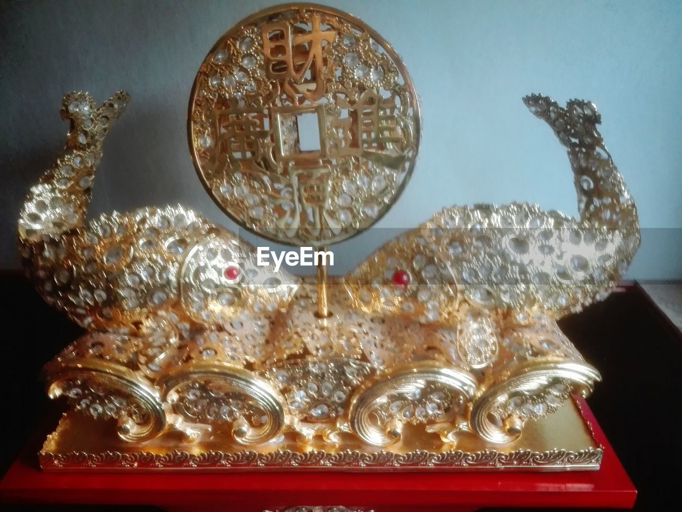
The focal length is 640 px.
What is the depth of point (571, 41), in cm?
36.3
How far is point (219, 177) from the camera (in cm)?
29.9
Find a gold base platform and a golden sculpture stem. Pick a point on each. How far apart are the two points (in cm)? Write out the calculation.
Gold base platform: pixel (350, 453), depth ≈ 31.8 cm
Golden sculpture stem: pixel (322, 287), depth ≈ 32.4 cm
Difference across the image ≈ 8.3 cm
Depth difference = 32.4 - 31.8 = 0.6 cm
Total distance = √(difference across the image² + depth difference²) = √(8.3² + 0.6²) = 8.3 cm
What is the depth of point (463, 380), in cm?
29.4
